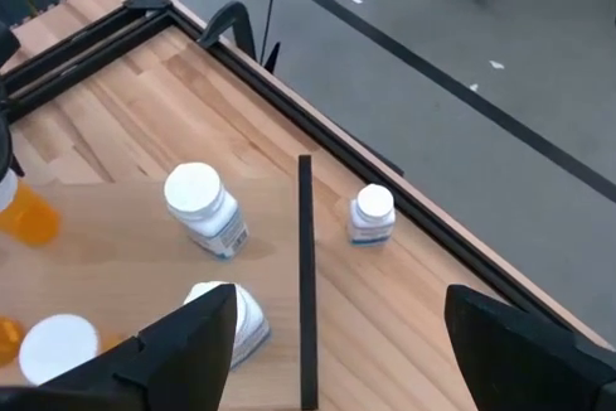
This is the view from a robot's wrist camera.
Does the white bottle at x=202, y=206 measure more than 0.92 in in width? yes
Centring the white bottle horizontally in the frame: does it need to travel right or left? right
